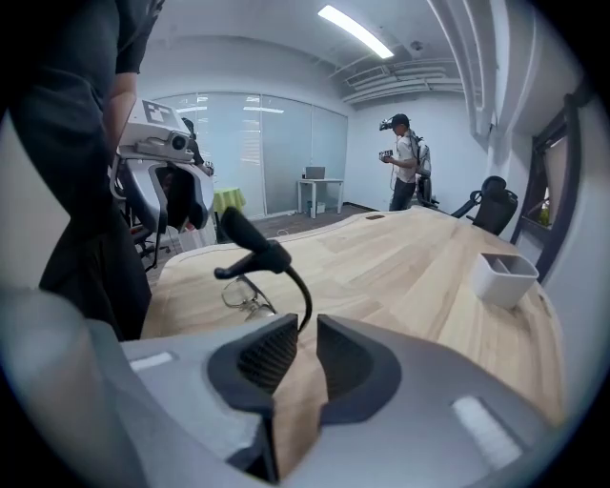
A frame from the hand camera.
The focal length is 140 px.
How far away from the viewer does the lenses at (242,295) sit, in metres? It's about 0.201 metres away.
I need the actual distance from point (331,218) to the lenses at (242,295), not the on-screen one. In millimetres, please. Best guess: 2869 millimetres.
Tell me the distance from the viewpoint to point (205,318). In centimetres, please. Maybe 15.7 centimetres.
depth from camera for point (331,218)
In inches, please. About 115.8 inches.
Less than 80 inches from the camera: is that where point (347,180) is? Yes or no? no
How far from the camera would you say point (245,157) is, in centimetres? 228.9 centimetres or so.
